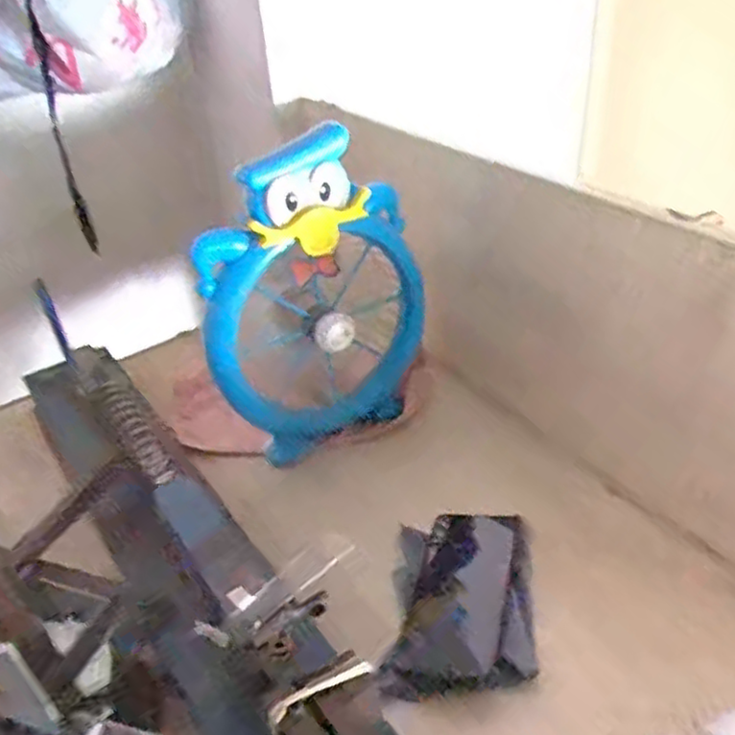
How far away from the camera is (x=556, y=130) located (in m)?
1.556

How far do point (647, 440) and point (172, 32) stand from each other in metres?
0.789

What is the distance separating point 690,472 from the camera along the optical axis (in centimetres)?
56.9

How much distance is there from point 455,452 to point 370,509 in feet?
0.344

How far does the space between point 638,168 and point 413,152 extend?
66.37 inches

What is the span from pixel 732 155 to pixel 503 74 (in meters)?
1.121

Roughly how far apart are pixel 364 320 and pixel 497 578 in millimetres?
306

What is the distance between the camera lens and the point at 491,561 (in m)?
0.578

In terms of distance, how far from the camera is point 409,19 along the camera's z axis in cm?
117.6

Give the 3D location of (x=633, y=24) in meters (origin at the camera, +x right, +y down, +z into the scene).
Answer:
(0.654, -0.843, 1.768)

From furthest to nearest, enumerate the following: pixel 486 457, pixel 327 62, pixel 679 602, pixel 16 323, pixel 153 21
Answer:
pixel 16 323 → pixel 327 62 → pixel 153 21 → pixel 486 457 → pixel 679 602

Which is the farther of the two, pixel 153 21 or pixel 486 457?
pixel 153 21

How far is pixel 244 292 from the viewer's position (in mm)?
651

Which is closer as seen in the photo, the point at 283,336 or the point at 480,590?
the point at 480,590

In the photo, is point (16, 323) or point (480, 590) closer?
point (480, 590)

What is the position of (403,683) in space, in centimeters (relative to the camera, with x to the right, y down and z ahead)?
(2.6, 23.0, 52.5)

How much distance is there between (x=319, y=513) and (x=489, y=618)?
0.248 meters

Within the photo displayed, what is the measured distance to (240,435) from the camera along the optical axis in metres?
0.865

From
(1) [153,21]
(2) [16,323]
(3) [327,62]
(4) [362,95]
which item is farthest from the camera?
(2) [16,323]

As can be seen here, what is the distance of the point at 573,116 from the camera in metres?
1.564

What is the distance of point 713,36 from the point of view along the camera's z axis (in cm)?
187.4

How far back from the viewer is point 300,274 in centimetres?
66.9

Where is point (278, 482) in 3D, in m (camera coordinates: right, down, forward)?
(-0.093, 0.121, 0.757)
